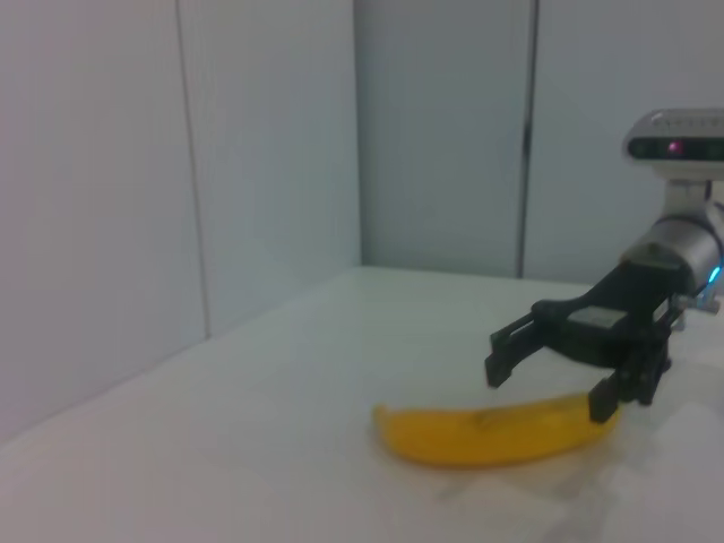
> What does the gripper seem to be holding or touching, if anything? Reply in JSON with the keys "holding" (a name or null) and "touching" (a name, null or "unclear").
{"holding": null, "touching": "unclear"}
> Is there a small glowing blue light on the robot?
Yes, a small blue light is glowing on the robot at the right side of the photo.
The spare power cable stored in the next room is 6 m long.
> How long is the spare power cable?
The spare power cable is 6 m long.
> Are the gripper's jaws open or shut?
The gripper's jaws are open.
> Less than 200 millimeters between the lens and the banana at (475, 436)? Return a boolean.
false
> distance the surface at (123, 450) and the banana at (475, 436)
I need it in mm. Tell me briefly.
About 256 millimeters, straight-line.
